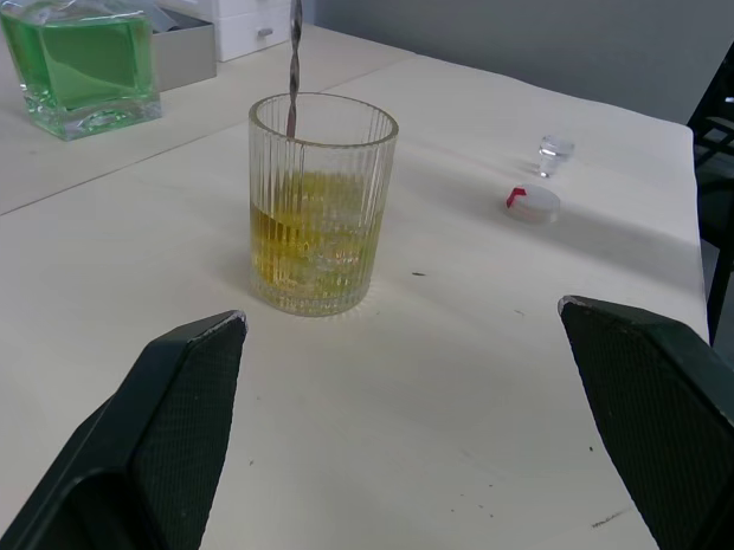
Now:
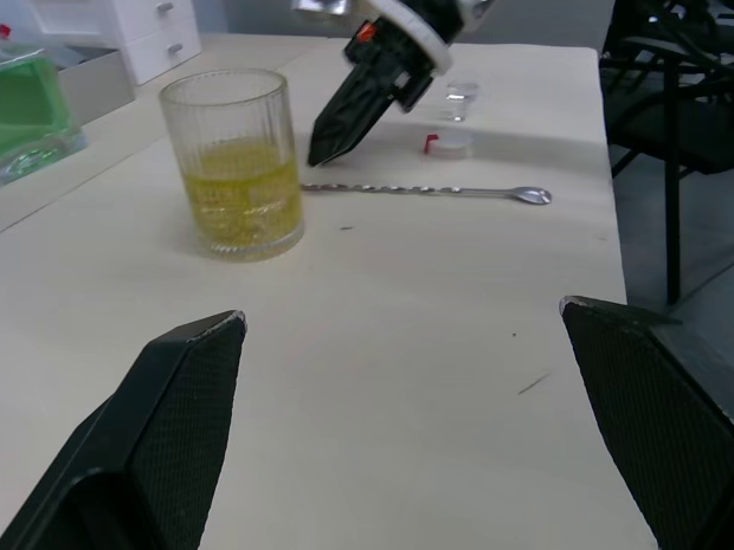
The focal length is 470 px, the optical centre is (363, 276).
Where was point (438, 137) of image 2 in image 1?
[525, 193]
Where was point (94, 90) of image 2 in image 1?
[179, 59]
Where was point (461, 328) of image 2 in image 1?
[535, 431]
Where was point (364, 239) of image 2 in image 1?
[436, 293]
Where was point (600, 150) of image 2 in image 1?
[694, 247]
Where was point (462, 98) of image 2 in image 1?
[554, 155]
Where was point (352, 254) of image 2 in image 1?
[422, 309]
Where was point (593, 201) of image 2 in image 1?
[685, 307]
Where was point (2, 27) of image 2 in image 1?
out of view
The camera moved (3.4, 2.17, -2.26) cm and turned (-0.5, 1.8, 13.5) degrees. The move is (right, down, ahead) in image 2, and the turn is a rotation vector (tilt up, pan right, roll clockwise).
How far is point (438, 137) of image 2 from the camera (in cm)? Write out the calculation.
In image 1: (525, 193)
Lens distortion: small
With the camera's turn undone = (525, 193) rotated by (0.5, -1.8, -13.5) degrees = (485, 156)
Shift in x = 485 − 438 = 47 px
Pixels from centre = 485 − 363 = 122 px
Depth = (focal length × move right − pixels from centre × move ahead) ÷ shift = (470 × 3.4 − 122 × (-2.26)) ÷ 47 = (1598 − (-275.72)) ÷ 47 = 1873.72 ÷ 47 = 39.9 cm
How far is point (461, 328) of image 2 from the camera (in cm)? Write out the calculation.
In image 1: (535, 431)
Lens distortion: small
With the camera's turn undone = (535, 431) rotated by (0.5, -1.8, -13.5) degrees = (549, 383)
Shift in x = 549 − 461 = 88 px
Pixels from centre = 549 − 363 = 186 px
Depth = (focal length × move right − pixels from centre × move ahead) ÷ shift = (470 × 3.4 − 186 × (-2.26)) ÷ 88 = (1598 − (-420.36)) ÷ 88 = 2018.36 ÷ 88 = 22.9 cm
